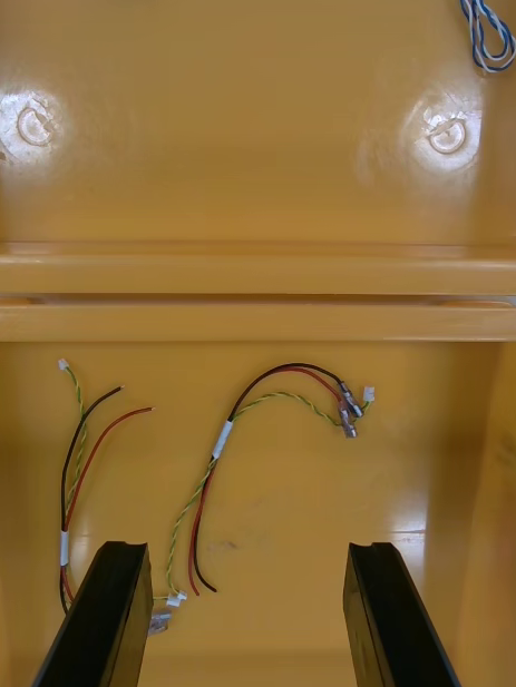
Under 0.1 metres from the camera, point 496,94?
no

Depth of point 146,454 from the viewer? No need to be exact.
~0.26 metres

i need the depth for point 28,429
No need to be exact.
~0.25 metres

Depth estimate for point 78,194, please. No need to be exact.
~0.22 metres

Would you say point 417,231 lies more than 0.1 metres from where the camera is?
yes

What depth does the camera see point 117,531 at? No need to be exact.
~0.27 metres

